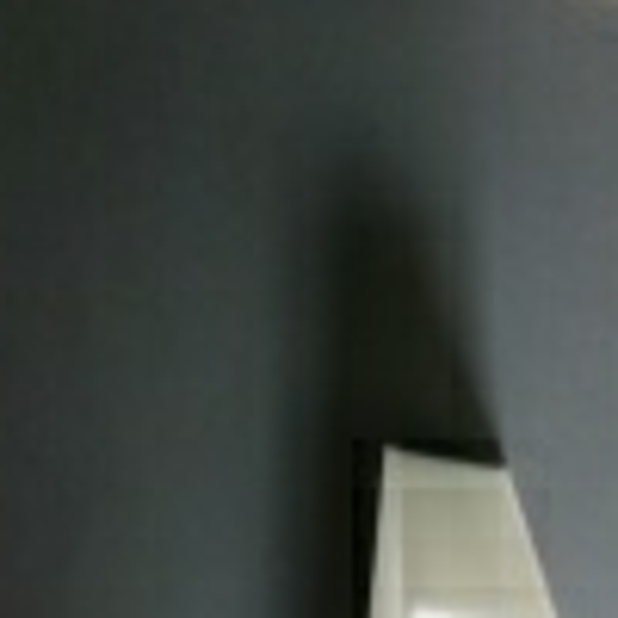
Query: Tell me the distance from the viewpoint to the surface at (101, 373).
(A) 15 cm
(B) 30 cm
(C) 8 cm
(D) 59 cm
Result: (A) 15 cm
Query: How far off is the surface at (429, 373) from whoever took this picture?
(A) 28 cm
(B) 8 cm
(C) 5 cm
(D) 15 cm
Result: (D) 15 cm
Query: I'd like the distance from the camera to the surface at (207, 207).
(A) 7 cm
(B) 15 cm
Result: (B) 15 cm
Query: Compute the norm of the vector from the surface at (429, 373) to the surface at (207, 207).
(A) 4 cm
(B) 7 cm
Result: (A) 4 cm
Query: what is distance of the surface at (349, 509) to the camera
(A) 16 cm
(B) 7 cm
Result: (A) 16 cm
Query: Is the camera more than 8 cm away from the surface at (188, 441)?
(A) No
(B) Yes
Result: (B) Yes
